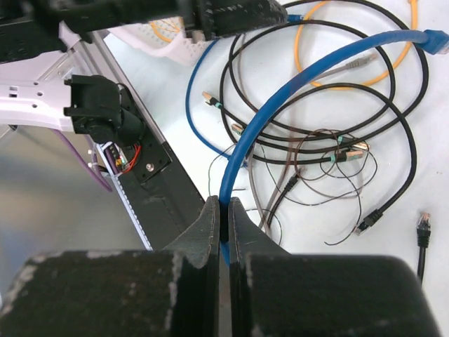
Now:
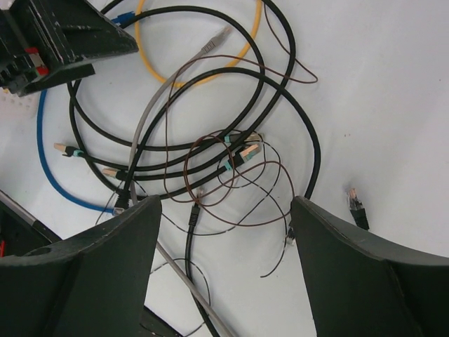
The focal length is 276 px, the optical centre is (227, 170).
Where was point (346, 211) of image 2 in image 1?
[412, 228]
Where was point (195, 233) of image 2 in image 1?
[286, 196]
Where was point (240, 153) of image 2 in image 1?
[346, 153]
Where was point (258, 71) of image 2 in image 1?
[387, 97]
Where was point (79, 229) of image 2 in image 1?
[196, 160]
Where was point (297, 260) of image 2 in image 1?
[358, 248]
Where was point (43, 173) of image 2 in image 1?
[184, 109]
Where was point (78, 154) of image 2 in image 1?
[218, 106]
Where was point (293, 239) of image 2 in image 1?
[362, 231]
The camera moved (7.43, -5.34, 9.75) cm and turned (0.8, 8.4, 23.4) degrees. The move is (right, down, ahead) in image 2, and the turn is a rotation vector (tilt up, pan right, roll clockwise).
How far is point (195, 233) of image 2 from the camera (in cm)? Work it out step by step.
Same point in image 1: (286, 196)
Lens distortion: small
Without the rotation = (286, 196) rotated by (-0.8, -8.4, -23.4) degrees = (252, 182)
Disparity in x = 252 - 195 = 57 px
Pixels from centre = 252 - 227 = 25 px
Depth = (focal length * move right - pixels from centre * move ahead) / disparity = (276 * 7.43 - 25 * 9.75) / 57 = (2050.68 - 243.75) / 57 = 1806.93 / 57 = 31.7 cm
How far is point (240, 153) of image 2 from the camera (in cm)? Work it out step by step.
Same point in image 1: (346, 153)
Lens distortion: small
Without the rotation = (346, 153) rotated by (-0.8, -8.4, -23.4) degrees = (287, 122)
Disparity in x = 287 - 240 = 47 px
Pixels from centre = 287 - 227 = 60 px
Depth = (focal length * move right - pixels from centre * move ahead) / disparity = (276 * 7.43 - 60 * 9.75) / 47 = (2050.68 - 585) / 47 = 1465.68 / 47 = 31.2 cm
